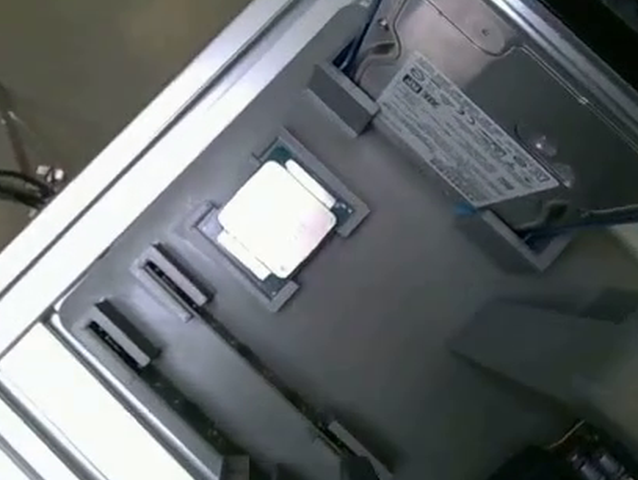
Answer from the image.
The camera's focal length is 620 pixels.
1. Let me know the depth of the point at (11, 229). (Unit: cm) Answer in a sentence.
The range from the camera to the point at (11, 229) is 106.2 cm.
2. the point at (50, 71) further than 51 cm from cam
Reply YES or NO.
YES
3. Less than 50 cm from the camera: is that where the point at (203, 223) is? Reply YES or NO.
YES
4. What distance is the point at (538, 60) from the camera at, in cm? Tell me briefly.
The camera depth at the point at (538, 60) is 15.6 cm.
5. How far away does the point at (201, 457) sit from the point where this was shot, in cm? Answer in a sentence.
The camera's distance to the point at (201, 457) comes out to 28.2 cm.
